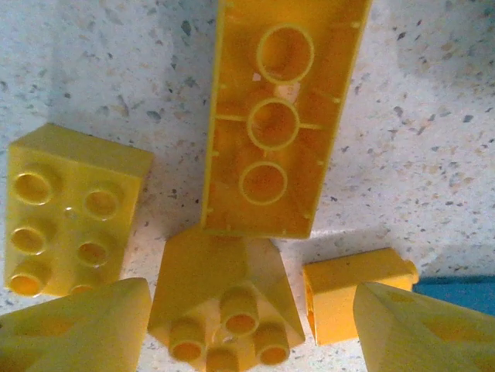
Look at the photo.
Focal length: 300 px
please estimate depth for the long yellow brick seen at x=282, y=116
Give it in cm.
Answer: ~7.6 cm
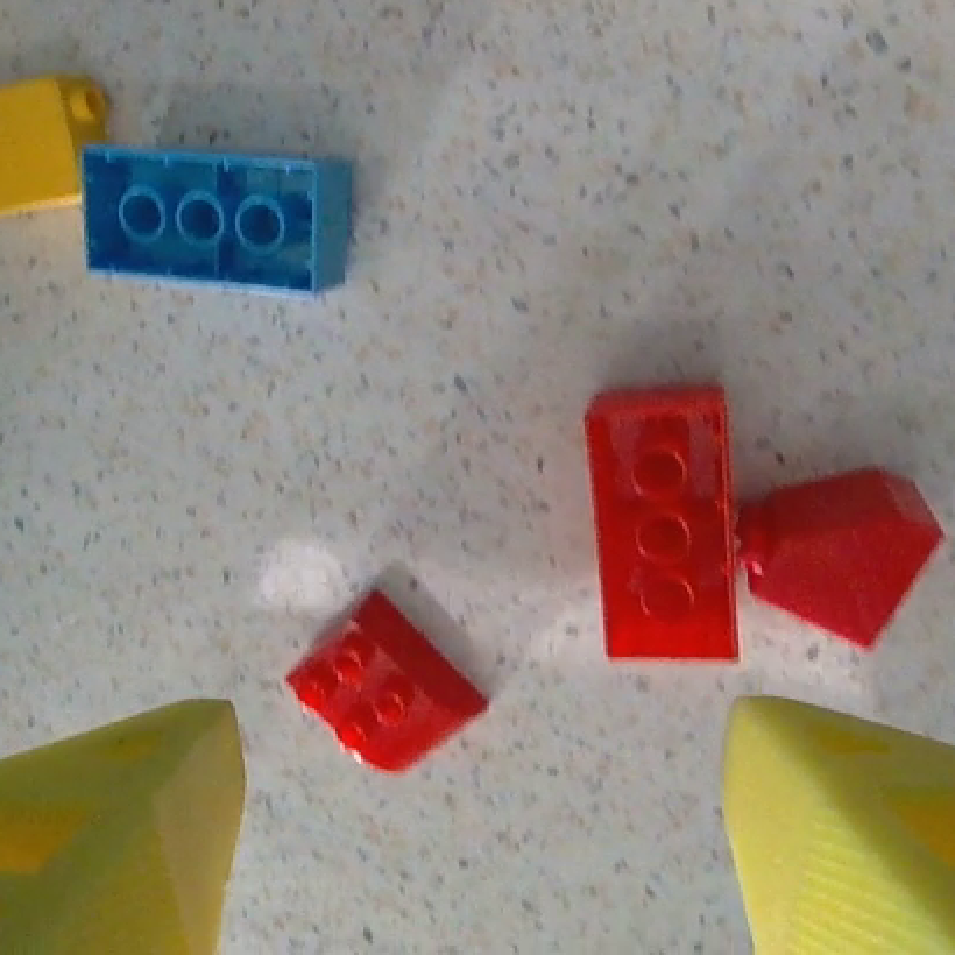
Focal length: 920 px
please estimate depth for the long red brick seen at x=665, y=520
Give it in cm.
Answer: ~21.3 cm
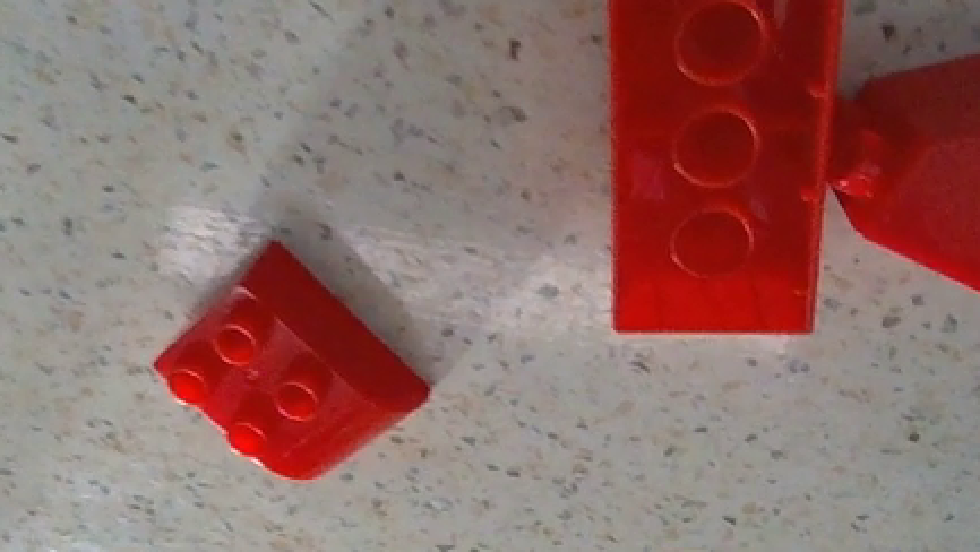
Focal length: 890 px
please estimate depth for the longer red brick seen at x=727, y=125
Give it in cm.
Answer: ~13.2 cm
